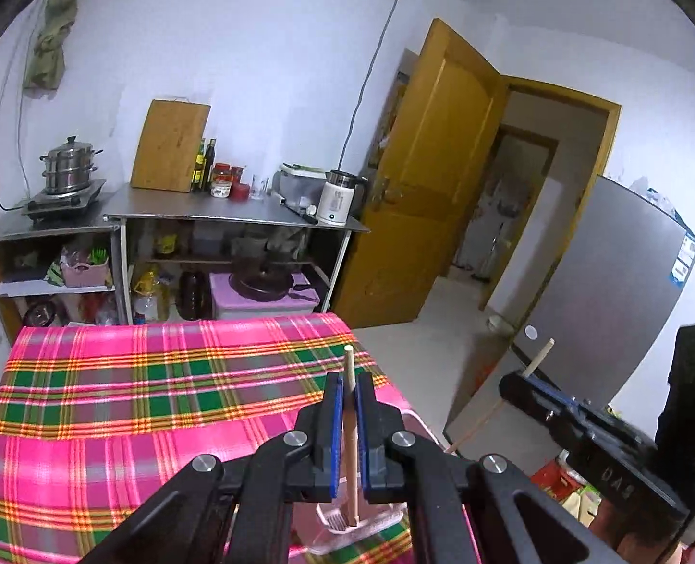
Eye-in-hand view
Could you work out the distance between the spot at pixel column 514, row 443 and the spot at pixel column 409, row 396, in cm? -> 66.8 cm
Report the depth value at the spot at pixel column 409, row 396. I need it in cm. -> 153.8 cm
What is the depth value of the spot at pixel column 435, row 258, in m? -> 2.026 m
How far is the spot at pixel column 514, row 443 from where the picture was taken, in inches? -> 38.9 in
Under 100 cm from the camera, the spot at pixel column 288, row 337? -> yes
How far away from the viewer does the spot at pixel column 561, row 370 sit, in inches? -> 33.7 in
